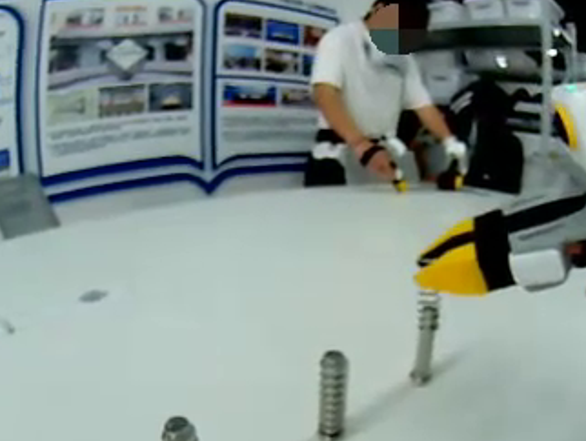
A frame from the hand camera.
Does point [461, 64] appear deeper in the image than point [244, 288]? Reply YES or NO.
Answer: YES.
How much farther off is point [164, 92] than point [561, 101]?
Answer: About 1910mm.
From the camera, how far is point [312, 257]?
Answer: About 552mm.
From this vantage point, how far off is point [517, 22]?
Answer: About 1797mm.
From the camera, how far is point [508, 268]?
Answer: About 193mm.
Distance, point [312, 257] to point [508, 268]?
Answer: About 373mm.
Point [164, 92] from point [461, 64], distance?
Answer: About 2950mm.
